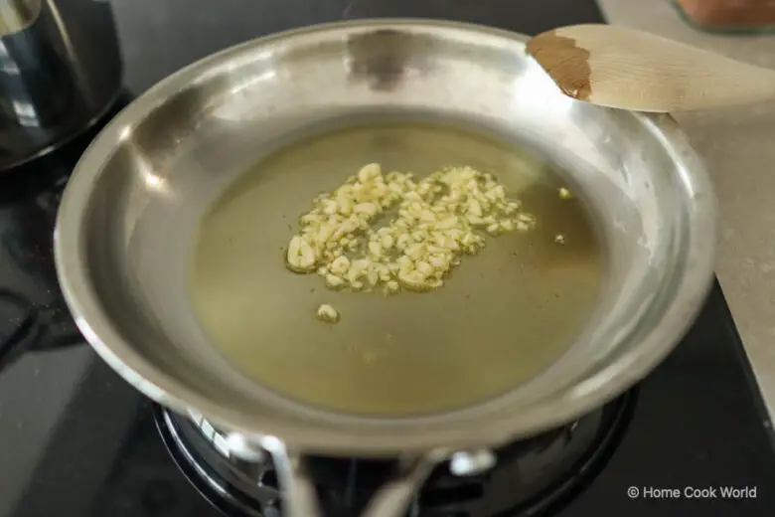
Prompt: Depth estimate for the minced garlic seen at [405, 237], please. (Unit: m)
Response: The camera is 0.518 m from the minced garlic seen at [405, 237].

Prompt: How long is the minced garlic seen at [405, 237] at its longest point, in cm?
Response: Somewhere around 10.2 cm.

